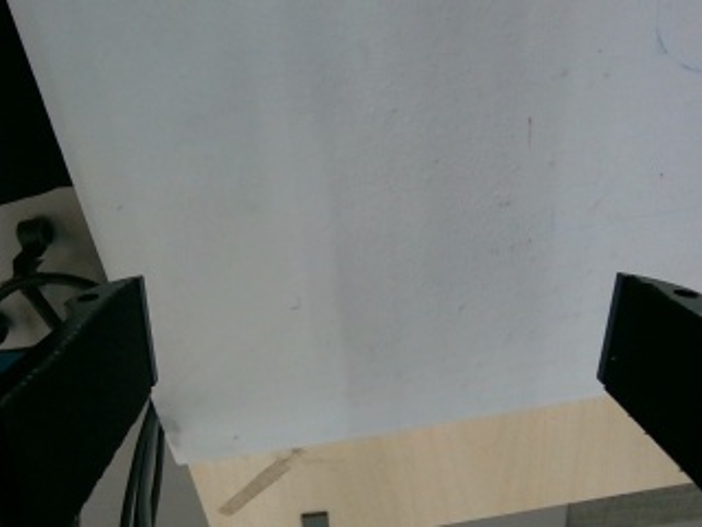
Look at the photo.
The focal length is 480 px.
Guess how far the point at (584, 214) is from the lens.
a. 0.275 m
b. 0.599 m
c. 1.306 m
a. 0.275 m

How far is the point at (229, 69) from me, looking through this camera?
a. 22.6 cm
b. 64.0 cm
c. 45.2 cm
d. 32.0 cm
a. 22.6 cm

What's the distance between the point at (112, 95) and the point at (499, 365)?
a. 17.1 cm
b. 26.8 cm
b. 26.8 cm

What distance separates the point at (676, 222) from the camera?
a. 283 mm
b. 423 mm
a. 283 mm

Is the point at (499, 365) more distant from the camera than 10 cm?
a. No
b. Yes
b. Yes

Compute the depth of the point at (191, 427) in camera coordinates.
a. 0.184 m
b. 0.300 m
b. 0.300 m

